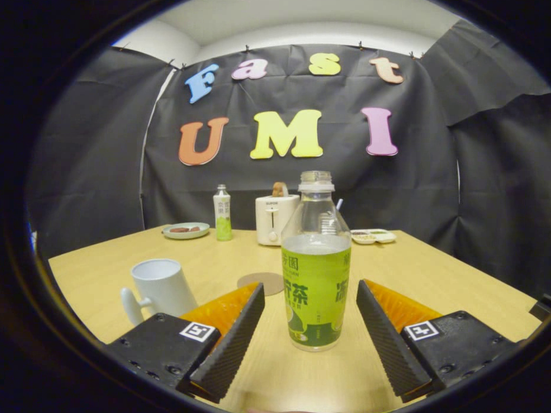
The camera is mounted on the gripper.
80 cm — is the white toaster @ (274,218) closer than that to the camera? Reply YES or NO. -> YES.
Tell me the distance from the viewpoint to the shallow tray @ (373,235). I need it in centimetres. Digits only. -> 55.2
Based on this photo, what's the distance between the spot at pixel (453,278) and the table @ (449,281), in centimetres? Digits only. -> 1.6
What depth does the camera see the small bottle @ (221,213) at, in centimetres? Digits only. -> 64.6
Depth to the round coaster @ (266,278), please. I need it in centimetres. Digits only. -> 35.4
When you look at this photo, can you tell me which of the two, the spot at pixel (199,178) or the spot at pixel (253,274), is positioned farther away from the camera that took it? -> spot at pixel (199,178)
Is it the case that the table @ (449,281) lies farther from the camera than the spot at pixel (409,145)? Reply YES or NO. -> NO.
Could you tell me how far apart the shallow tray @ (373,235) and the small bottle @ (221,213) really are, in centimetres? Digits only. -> 51.6
